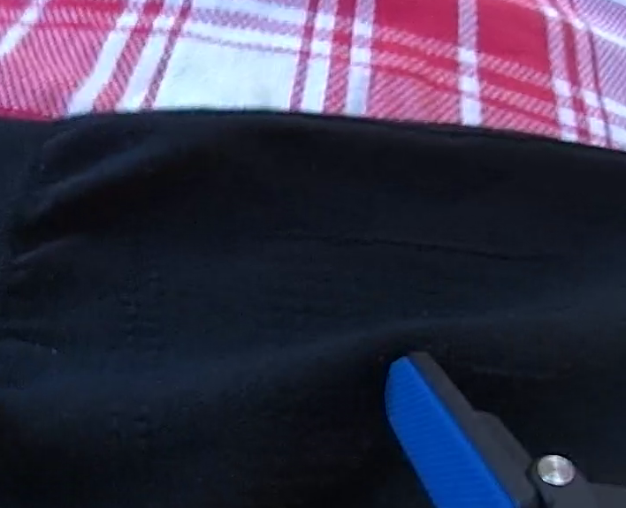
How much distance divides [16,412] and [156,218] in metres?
0.06

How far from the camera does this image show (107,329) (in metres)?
0.12

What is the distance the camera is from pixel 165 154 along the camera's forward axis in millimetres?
133

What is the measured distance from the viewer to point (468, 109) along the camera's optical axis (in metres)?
0.18

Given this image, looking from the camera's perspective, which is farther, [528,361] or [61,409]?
[528,361]

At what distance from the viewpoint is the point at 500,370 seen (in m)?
0.13

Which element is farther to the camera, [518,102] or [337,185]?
[518,102]

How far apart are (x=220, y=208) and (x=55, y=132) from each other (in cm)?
5.2

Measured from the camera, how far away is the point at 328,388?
0.12m

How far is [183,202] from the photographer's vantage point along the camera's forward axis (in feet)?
0.44

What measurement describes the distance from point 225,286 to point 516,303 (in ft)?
0.26

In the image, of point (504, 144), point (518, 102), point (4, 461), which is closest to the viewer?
point (4, 461)

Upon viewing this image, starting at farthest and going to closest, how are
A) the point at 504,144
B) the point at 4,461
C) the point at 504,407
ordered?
the point at 504,144 → the point at 504,407 → the point at 4,461

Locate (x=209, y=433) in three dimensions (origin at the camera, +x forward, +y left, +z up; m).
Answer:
(0.109, 0.020, -0.038)

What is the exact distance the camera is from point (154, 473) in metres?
0.10

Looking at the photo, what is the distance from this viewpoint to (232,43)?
171 mm

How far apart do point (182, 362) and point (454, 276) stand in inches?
2.89

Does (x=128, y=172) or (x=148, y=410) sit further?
(x=128, y=172)

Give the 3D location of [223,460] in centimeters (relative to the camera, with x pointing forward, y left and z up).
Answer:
(10.7, 1.7, -4.4)

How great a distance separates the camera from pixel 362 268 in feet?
0.46

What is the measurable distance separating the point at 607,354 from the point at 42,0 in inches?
8.79

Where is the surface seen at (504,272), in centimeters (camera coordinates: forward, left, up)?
(14.6, -5.4, -0.6)

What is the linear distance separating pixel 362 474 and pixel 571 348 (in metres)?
0.06
